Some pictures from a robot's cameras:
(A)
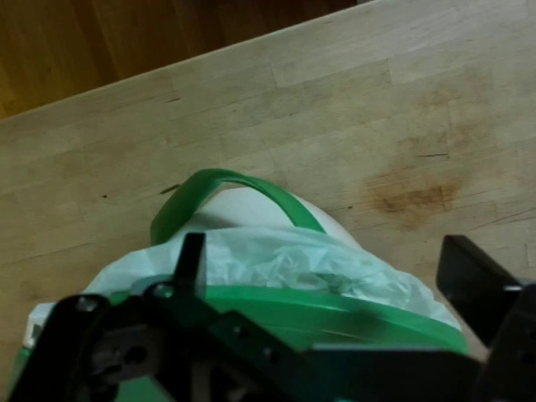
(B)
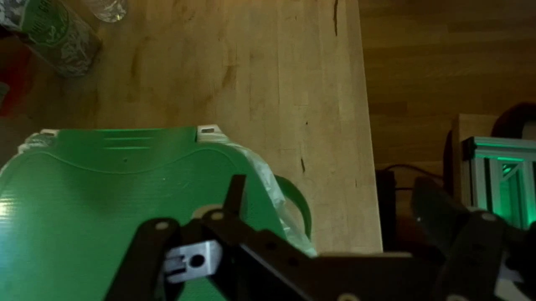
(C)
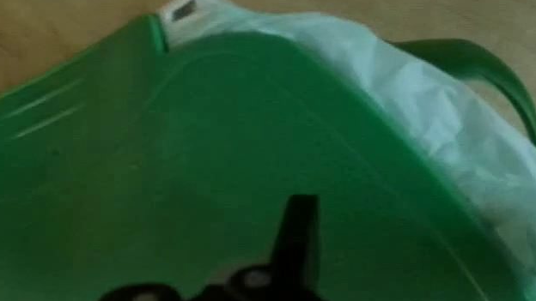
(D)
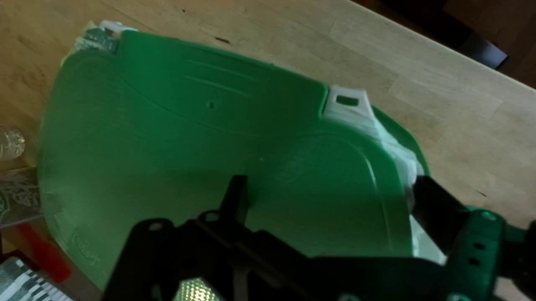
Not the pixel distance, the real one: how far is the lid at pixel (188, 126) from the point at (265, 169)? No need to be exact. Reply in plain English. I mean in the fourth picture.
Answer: Going straight from the lid at pixel (188, 126) to the point at (265, 169) covers 2 inches.
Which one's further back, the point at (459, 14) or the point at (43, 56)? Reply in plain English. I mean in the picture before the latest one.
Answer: Seen from the camera, of the point at (459, 14) and the point at (43, 56) the further one is the point at (43, 56).
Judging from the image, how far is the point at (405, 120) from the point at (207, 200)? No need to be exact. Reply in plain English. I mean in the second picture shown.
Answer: The direct distance between the point at (405, 120) and the point at (207, 200) works out to 53 inches.
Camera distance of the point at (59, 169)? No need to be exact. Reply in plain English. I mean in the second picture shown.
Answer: The z-distance from the camera to the point at (59, 169) is 9 inches.
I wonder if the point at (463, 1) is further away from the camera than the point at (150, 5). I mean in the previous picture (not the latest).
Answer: no
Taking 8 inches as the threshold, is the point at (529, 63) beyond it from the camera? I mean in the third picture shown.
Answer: yes
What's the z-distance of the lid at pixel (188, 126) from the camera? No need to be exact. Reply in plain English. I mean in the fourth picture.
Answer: The depth of the lid at pixel (188, 126) is 6 inches.
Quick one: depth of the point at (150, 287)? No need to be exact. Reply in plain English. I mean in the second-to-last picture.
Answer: The camera's distance to the point at (150, 287) comes out to 4 inches.
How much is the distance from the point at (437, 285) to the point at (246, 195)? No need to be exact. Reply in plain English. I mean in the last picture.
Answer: As the crow flies, the point at (437, 285) to the point at (246, 195) is 4 inches.
